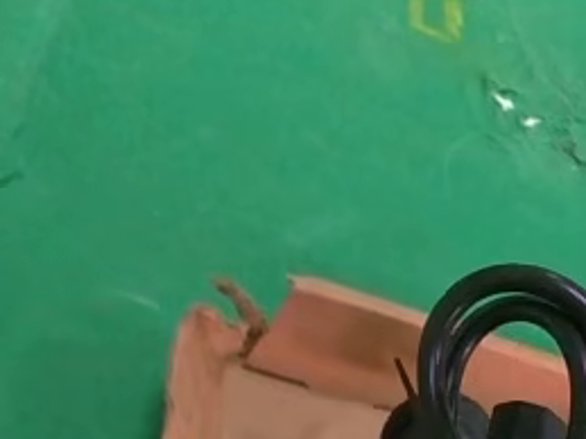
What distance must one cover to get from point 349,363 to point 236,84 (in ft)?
0.470

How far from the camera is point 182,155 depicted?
1.216ft

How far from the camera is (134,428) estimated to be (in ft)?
1.000

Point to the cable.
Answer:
(519, 431)

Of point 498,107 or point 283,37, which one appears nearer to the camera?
point 283,37

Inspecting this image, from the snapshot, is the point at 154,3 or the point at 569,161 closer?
the point at 154,3

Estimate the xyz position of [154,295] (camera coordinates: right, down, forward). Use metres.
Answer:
(-0.049, 0.028, 0.334)

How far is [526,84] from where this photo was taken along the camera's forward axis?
47.5 cm

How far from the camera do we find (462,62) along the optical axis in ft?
1.527

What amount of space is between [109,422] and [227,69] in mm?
169

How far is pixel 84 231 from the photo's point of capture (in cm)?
33.7

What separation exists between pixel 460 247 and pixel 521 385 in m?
0.094

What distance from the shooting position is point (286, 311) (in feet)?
0.981

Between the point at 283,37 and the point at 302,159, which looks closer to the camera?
the point at 302,159

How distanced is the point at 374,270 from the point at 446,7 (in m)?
0.180

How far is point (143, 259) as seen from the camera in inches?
13.40

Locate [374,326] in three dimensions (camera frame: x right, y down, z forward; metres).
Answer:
(0.028, 0.037, 0.302)

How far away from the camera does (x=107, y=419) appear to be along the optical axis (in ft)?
0.997
